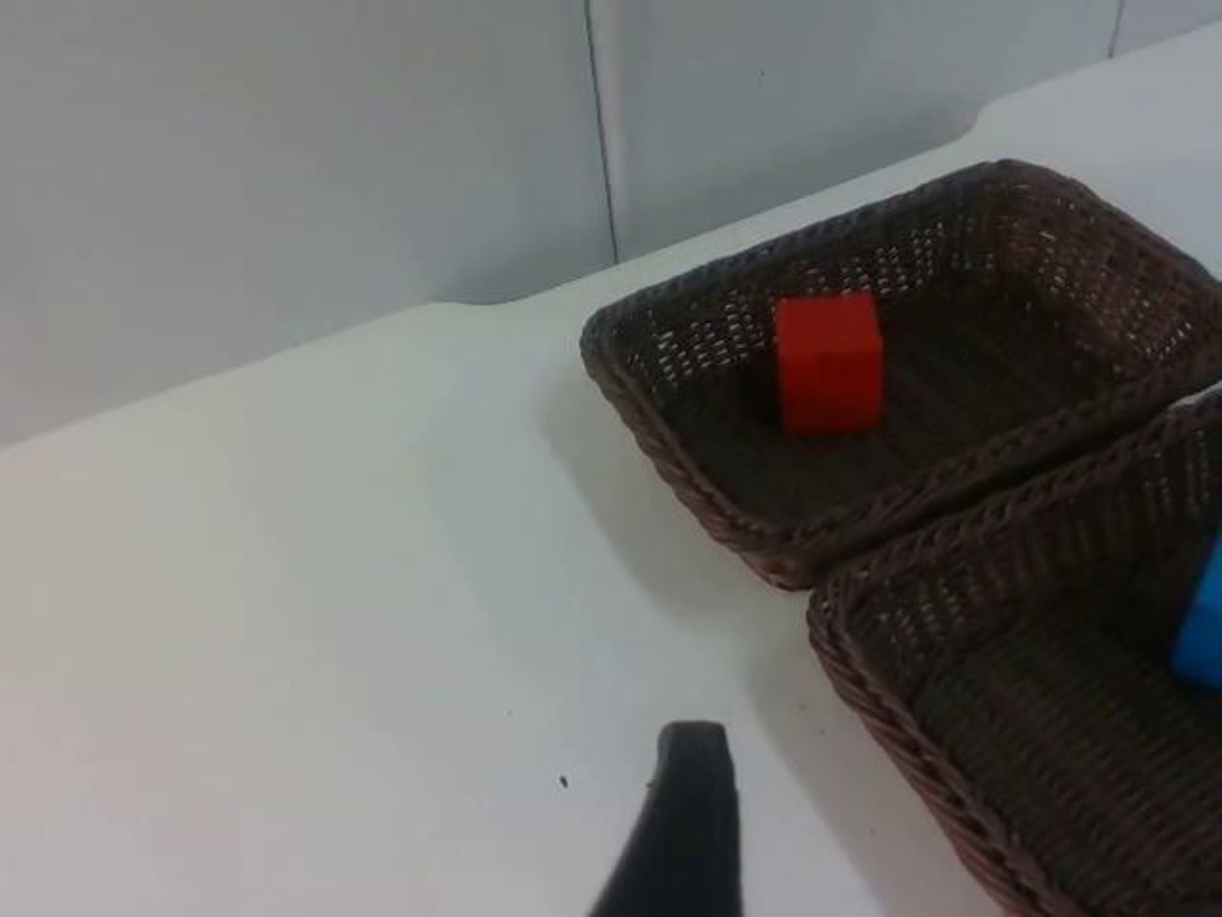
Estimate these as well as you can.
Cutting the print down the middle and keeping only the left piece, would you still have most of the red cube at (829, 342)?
no
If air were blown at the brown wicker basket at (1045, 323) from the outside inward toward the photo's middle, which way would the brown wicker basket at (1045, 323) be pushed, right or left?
left
